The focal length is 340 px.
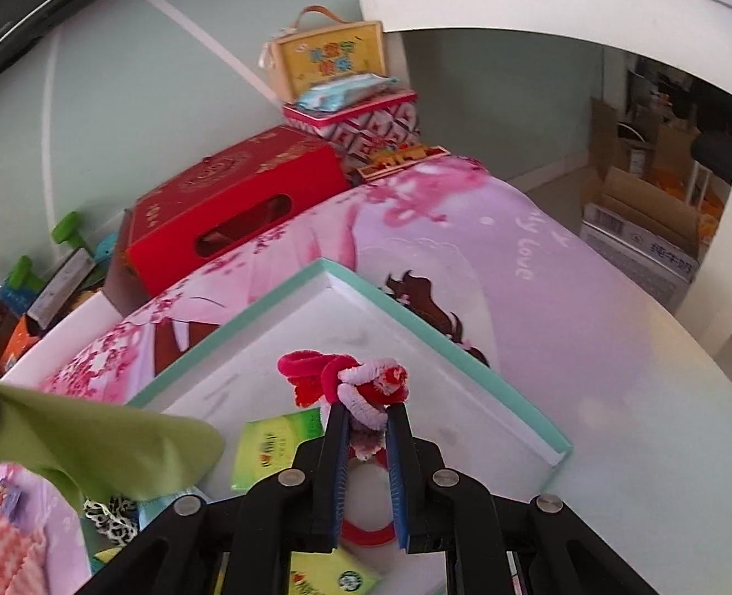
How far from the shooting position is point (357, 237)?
1.084ft

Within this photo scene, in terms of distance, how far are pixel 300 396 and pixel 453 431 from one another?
0.099 metres

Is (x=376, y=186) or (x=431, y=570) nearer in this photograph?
(x=431, y=570)

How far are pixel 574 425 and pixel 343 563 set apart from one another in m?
0.151

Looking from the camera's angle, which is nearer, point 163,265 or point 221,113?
point 163,265

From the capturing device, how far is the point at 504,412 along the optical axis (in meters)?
0.174

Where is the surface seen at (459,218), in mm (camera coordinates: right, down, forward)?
(92, -78, 320)

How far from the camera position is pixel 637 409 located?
0.160 metres

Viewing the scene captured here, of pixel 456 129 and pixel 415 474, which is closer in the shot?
pixel 415 474

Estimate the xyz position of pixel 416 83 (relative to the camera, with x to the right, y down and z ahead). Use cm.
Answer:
(12.5, -53.3, 72.0)

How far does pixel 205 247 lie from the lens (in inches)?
16.98

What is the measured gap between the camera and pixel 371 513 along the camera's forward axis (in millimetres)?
159

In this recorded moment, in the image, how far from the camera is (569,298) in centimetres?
23.1

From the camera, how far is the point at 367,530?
15.2 centimetres

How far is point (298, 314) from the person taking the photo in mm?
279

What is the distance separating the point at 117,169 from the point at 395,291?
613 mm

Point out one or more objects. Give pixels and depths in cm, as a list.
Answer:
- table (551, 287): 24.1 cm

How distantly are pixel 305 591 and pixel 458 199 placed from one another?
0.358 metres
